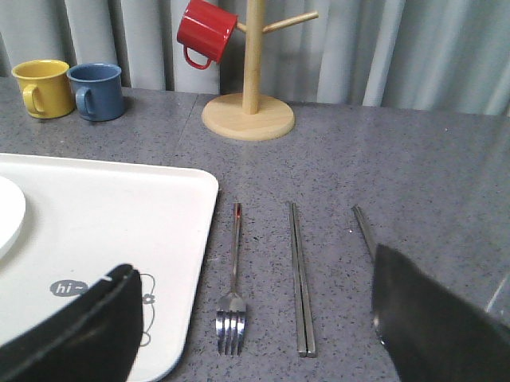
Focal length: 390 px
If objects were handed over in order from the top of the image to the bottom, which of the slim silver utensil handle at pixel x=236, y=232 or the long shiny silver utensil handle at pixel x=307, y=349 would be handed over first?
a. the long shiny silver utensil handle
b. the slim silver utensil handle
b. the slim silver utensil handle
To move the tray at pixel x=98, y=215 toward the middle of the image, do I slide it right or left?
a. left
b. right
b. right
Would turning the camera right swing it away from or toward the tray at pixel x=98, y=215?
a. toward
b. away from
b. away from
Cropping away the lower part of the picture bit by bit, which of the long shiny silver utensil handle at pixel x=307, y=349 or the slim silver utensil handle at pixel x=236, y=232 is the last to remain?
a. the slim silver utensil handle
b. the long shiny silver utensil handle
a. the slim silver utensil handle
